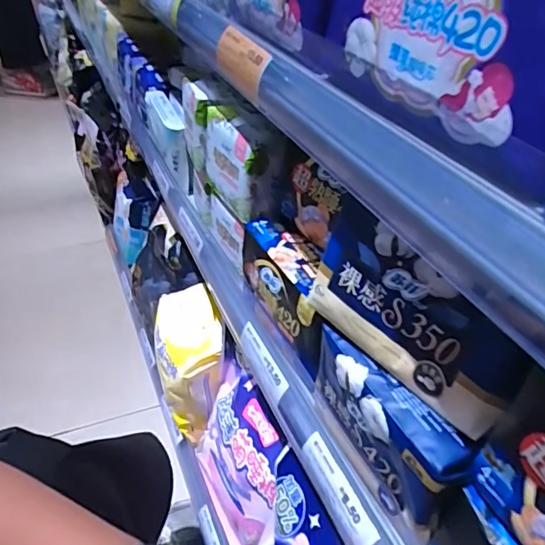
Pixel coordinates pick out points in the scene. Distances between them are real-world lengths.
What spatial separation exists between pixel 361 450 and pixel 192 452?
0.40 metres

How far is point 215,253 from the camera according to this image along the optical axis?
0.60 metres

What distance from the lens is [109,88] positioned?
1.04 meters

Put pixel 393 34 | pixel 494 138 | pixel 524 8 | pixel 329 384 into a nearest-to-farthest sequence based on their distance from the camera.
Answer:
pixel 524 8, pixel 494 138, pixel 393 34, pixel 329 384

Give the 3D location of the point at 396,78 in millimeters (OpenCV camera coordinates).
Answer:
(63, -99, 256)

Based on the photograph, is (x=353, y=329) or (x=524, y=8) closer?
(x=524, y=8)

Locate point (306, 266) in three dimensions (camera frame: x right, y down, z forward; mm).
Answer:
(29, -5, 426)

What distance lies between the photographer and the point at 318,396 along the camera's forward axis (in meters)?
0.41

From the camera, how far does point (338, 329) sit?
35.9 centimetres

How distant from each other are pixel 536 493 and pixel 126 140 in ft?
3.26

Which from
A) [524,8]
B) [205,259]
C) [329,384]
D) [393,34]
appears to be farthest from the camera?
[205,259]

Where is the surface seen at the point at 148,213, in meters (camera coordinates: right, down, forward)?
(-0.234, -0.112, 0.953)

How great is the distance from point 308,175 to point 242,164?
73mm

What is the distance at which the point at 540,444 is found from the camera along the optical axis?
230mm

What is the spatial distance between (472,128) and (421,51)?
0.05m

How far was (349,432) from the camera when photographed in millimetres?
367

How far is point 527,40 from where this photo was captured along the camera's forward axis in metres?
0.19

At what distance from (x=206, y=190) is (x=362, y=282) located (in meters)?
0.31

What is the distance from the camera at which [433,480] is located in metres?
0.28

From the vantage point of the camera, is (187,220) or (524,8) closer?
(524,8)

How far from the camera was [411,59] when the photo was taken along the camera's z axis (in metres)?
0.25

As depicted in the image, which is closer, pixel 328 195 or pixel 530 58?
pixel 530 58
